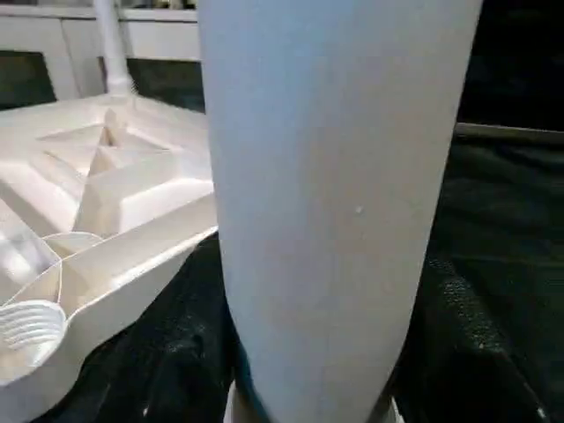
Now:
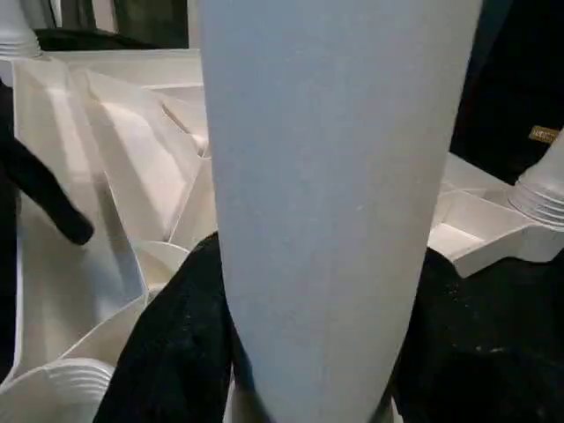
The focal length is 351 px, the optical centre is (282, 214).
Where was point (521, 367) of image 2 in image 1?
on the gripper
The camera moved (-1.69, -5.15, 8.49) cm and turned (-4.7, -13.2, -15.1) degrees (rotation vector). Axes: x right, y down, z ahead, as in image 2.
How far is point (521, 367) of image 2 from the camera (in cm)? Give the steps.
Same point in image 1: it moves with the camera, so can't triangulate
Estimated depth ≈ 5.3 cm
